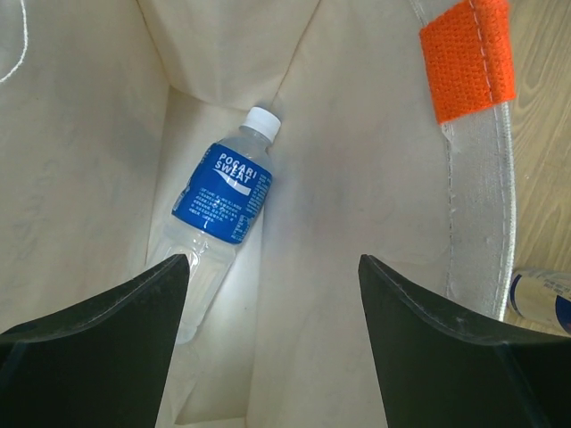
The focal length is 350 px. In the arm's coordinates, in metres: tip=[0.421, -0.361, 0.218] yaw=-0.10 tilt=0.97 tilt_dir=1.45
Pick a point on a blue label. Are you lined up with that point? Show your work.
Blue label: at (220, 201)
Where the gripper would land if lowered vertically: (274, 256)
Offset right in the picture ≈ -0.043 m
Offset up in the picture ≈ 0.044 m
Picture right, in the arm's axes = (cos(yaw), sin(yaw)) = (cos(-0.10), sin(-0.10)) = (0.995, -0.100)
Picture up, in the arm's axes = (-sin(yaw), cos(yaw)) = (0.100, 0.995)
Move = offset right × picture right + offset up × picture up = -0.043 × (0.995, -0.100) + 0.044 × (0.100, 0.995) = (-0.038, 0.048) m
New position = tip + move = (0.421, -0.361) + (-0.038, 0.048) = (0.383, -0.313) m
Distance to move = √((-0.038)² + 0.048²) = 0.061 m
Lined up (within 0.02 m)? 0.061 ≥ 0.02, so no
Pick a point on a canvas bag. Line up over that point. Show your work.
Canvas bag: at (87, 169)
Where the gripper would land if lowered vertically: (274, 256)
Offset right in the picture ≈ -0.110 m
Offset up in the picture ≈ 0.052 m
Picture right, in the arm's axes = (cos(yaw), sin(yaw)) = (cos(-0.10), sin(-0.10)) = (0.995, -0.100)
Picture up, in the arm's axes = (-sin(yaw), cos(yaw)) = (0.100, 0.995)
Move = offset right × picture right + offset up × picture up = -0.110 × (0.995, -0.100) + 0.052 × (0.100, 0.995) = (-0.104, 0.063) m
New position = tip + move = (0.421, -0.361) + (-0.104, 0.063) = (0.317, -0.298) m
Distance to move = √((-0.104)² + 0.063²) = 0.122 m
Lined up before the move (within 0.02 m)? 0.122 ≥ 0.02, so no
